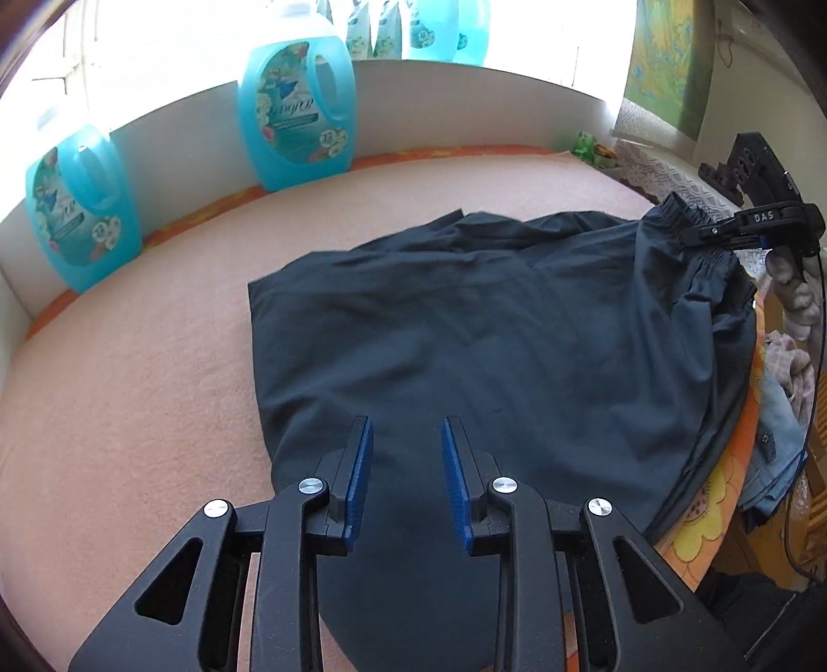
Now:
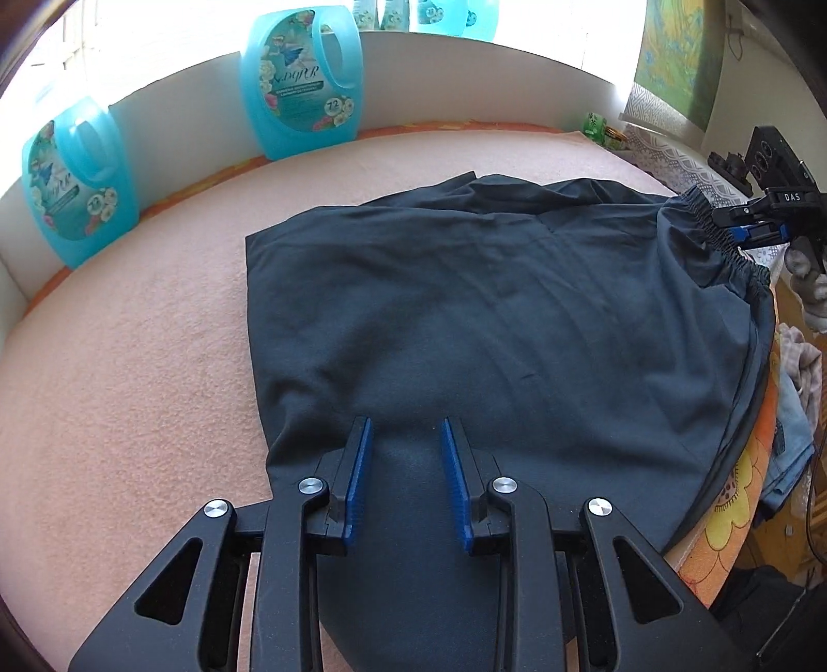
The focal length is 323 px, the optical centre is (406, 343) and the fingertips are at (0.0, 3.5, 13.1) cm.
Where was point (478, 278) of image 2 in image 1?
[456, 319]
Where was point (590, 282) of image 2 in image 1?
[562, 319]
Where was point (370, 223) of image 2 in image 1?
[359, 271]
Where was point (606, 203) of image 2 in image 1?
[587, 232]
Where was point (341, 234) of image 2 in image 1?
[332, 283]
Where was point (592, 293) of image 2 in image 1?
[562, 331]
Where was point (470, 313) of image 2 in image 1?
[447, 353]
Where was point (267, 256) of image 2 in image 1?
[267, 303]
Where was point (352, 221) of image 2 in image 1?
[342, 269]
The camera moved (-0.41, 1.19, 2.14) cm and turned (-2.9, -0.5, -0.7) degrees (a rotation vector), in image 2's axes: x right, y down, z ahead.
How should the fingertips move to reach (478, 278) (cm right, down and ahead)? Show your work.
Match in image 1: (456, 319)
Lens distortion: too large to triangulate
Depth by eye: about 17.3 cm
Right of the camera: about 4.0 cm
Down from the camera: about -3.6 cm
From the fingertips = (right, down, depth) - fingertips = (4.0, -3.6, 17.3) - (0.0, 3.5, 13.1) = (4.0, -7.1, 4.2) cm
Is that point where the fingertips would close? no
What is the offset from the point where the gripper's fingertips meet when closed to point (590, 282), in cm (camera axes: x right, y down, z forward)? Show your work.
Match in image 1: (562, 319)
Lens distortion: too large to triangulate
Depth by eye: about 17.3 cm
Right of the camera: about 11.3 cm
Down from the camera: about -3.7 cm
From the fingertips = (right, down, depth) - fingertips = (11.3, -3.7, 17.3) - (0.0, 3.5, 13.1) = (11.3, -7.2, 4.2) cm
Is that point where the fingertips would close? no
